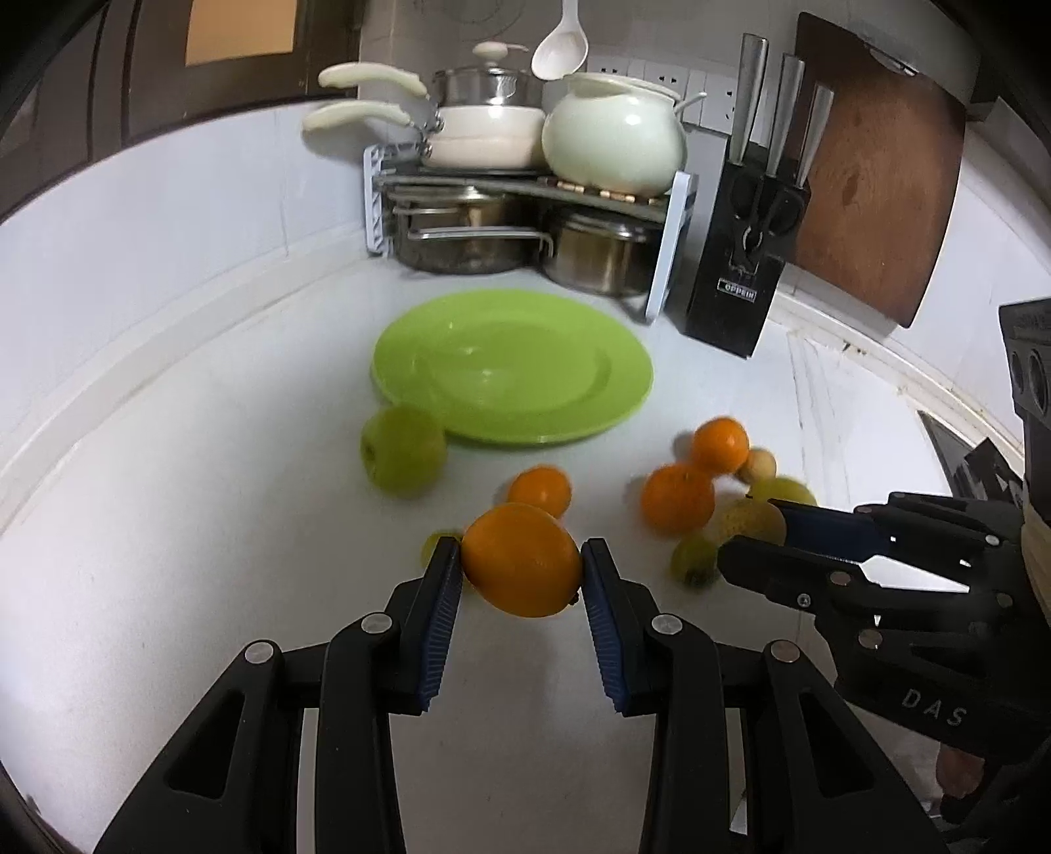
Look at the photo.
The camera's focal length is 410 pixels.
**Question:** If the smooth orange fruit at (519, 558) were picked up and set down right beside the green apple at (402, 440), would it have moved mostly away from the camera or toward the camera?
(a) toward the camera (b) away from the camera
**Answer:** b

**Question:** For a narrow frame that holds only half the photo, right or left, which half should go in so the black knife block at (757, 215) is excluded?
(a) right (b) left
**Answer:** b

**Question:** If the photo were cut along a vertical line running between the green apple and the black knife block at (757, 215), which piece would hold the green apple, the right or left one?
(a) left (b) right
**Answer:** a

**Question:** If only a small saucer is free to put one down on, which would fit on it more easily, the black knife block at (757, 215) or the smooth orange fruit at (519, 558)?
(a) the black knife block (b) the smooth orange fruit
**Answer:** b

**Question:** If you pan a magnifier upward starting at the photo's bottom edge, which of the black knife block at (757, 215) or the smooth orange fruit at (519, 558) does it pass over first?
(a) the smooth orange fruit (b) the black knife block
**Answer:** a

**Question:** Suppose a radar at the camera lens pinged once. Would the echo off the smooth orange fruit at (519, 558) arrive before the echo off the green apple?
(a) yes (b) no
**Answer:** a

